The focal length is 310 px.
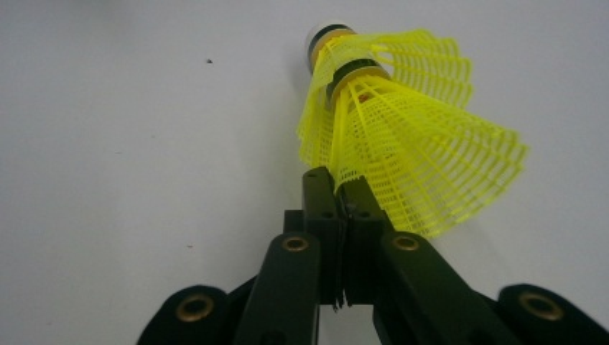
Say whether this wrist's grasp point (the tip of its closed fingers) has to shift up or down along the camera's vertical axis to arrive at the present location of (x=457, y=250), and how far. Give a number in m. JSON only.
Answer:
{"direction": "down", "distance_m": 0.025}

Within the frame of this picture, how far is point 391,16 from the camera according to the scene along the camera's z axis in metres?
0.203

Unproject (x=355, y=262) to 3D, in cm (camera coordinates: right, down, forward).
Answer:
(1.2, 2.1, 7.4)

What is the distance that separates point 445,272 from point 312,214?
1.21 inches

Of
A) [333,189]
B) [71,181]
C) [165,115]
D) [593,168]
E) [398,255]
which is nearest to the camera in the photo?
[398,255]

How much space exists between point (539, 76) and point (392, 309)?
0.207m

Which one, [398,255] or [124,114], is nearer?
[398,255]

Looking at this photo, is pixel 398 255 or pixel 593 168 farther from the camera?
pixel 593 168

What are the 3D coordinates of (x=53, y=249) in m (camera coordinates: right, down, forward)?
(-0.083, 0.025, 0.102)

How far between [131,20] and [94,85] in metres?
0.047

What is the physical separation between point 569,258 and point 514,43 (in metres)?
0.150

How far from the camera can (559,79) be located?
198 mm

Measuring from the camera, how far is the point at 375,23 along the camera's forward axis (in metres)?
0.196

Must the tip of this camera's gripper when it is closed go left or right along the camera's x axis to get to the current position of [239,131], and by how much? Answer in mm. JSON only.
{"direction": "left", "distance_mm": 37}

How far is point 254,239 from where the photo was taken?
0.115m

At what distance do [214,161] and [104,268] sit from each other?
0.175 feet

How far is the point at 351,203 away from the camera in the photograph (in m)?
0.079

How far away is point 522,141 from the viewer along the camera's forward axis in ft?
0.539

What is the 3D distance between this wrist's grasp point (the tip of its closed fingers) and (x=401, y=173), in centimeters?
3.0

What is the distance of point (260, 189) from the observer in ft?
0.412

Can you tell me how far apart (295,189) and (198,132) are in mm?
48

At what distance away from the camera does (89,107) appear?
0.132 meters

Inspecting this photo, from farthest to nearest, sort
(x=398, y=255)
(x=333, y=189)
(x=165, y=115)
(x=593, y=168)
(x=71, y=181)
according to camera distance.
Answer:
(x=593, y=168) > (x=165, y=115) > (x=71, y=181) > (x=333, y=189) > (x=398, y=255)

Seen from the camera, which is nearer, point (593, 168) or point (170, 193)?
point (170, 193)

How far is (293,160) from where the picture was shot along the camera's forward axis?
0.135m

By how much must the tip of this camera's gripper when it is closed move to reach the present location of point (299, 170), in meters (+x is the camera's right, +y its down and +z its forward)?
(-0.011, -0.007, 0.020)

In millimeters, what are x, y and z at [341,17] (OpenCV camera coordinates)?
(23, -96, 193)
